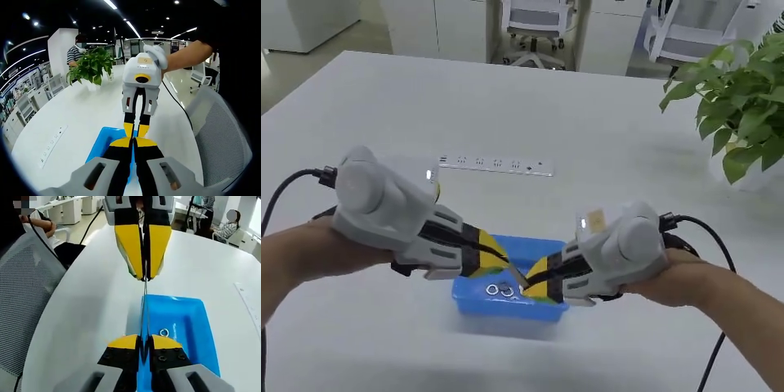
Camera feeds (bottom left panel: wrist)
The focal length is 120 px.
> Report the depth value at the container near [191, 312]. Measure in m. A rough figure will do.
0.24
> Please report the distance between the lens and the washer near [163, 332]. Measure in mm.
226
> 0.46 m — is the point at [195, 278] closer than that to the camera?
yes
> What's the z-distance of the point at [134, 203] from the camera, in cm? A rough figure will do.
10
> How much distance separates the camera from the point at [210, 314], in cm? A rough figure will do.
26
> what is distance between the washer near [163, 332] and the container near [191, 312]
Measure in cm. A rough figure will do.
7
